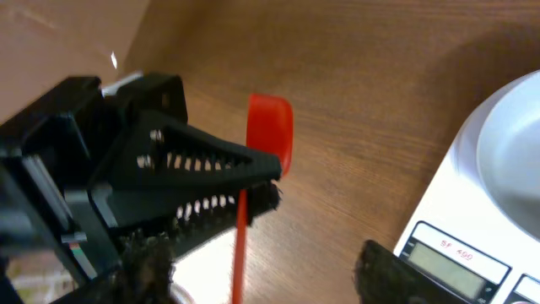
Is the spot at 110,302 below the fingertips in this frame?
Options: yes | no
yes
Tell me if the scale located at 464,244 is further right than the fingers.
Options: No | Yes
Yes
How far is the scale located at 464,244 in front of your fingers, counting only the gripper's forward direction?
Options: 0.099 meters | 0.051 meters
0.099 meters
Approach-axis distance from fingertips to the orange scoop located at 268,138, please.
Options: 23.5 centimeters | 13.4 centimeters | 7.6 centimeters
7.6 centimeters
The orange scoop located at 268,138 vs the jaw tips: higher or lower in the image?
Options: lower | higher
higher
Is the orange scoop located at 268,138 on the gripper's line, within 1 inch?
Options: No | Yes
Yes
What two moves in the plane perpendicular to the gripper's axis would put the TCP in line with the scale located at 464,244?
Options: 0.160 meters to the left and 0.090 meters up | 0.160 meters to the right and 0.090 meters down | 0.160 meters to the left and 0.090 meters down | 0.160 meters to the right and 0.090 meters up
0.160 meters to the right and 0.090 meters down
